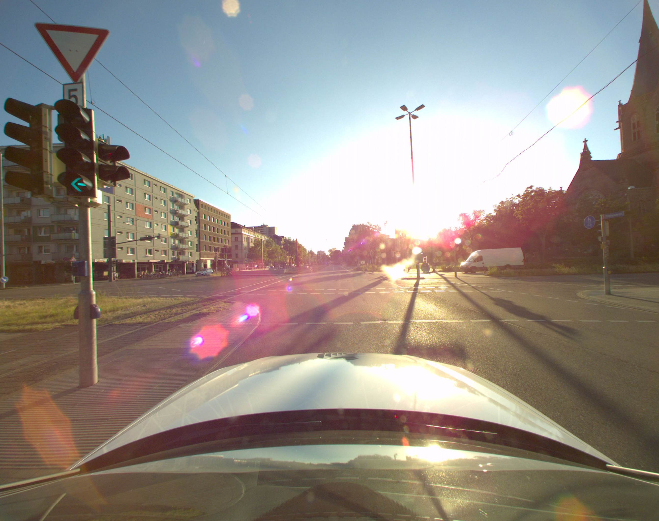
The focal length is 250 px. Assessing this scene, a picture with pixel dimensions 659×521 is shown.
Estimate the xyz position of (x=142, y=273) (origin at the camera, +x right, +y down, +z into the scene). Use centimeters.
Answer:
(-4008, 292, 5160)

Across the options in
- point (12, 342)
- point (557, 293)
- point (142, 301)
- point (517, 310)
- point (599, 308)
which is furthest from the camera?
point (557, 293)

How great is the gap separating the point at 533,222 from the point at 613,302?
1453 inches

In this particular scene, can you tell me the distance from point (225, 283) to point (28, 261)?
4004 centimetres

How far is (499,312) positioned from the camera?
7.14m

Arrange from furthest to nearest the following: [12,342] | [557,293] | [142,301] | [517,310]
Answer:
[557,293] → [142,301] → [517,310] → [12,342]

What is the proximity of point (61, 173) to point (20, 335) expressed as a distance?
18.0 feet

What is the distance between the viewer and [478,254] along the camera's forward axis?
29106 mm

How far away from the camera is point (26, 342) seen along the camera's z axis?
5.38 meters

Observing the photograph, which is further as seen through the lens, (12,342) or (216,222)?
(216,222)

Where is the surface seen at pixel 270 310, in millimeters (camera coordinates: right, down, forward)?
(-2095, 1666, 8086)

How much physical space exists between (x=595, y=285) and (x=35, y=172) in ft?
70.8

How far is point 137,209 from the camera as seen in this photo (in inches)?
1885

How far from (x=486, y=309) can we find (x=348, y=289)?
296 inches

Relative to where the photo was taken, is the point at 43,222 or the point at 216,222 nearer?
the point at 43,222

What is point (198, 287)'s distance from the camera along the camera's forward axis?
58.8 feet

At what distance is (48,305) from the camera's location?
969 centimetres

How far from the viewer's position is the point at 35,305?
9.89m

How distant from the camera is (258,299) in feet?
36.0

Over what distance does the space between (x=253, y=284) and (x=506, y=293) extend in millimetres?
16975

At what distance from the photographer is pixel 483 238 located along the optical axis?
6647 centimetres

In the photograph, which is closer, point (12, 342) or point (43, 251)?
point (12, 342)

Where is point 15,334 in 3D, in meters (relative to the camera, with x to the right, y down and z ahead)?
(-7.71, 1.79, 5.97)
